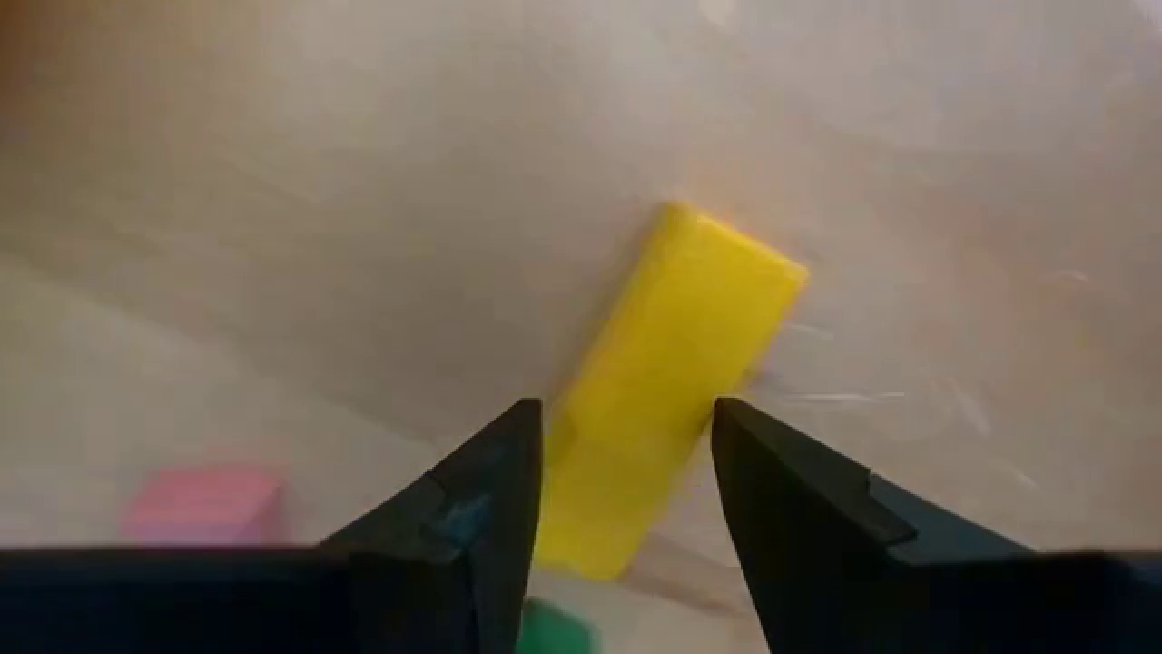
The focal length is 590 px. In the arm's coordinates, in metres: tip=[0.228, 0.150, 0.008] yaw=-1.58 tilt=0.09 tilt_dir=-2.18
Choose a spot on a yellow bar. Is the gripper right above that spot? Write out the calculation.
Yellow bar: pixel (712, 291)
Spot straight below the gripper: (639, 421)
Offset right in the picture ≈ 0.013 m
Offset up in the picture ≈ 0.025 m
Picture right, in the arm's axes = (cos(yaw), sin(yaw)) = (cos(-1.58), sin(-1.58)) = (-0.009, -1.000)
Picture up, in the arm's axes = (-sin(yaw), cos(yaw)) = (1.000, -0.009)
Move = offset right · picture right + offset up · picture up = 0.013 · (-0.009, -1.000) + 0.025 · (1.000, -0.009) = (0.025, -0.013) m
New position = tip + move = (0.228, 0.150) + (0.025, -0.013) = (0.253, 0.137) m
Length of the move = √(0.025² + (-0.013)²) = 0.028 m
Lined up (within 0.02 m)? 0.028 ≥ 0.02, so no
